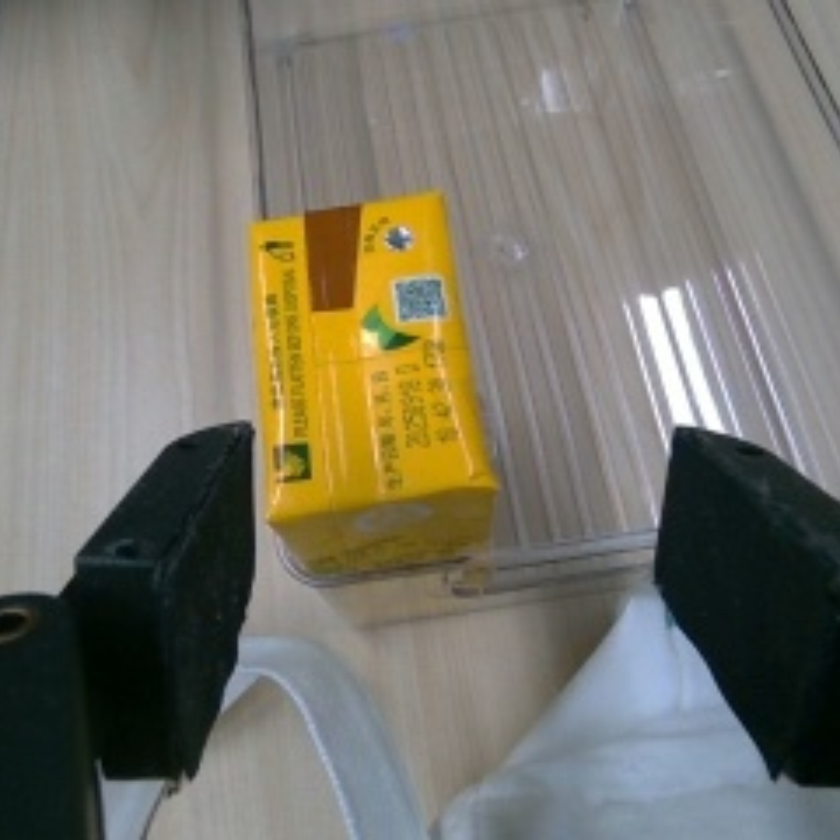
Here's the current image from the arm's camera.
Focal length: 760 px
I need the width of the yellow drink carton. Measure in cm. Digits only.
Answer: 3.8
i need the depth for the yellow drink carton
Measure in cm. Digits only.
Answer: 13.7
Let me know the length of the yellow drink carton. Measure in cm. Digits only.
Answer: 7.3
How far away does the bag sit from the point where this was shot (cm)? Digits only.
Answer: 17.0
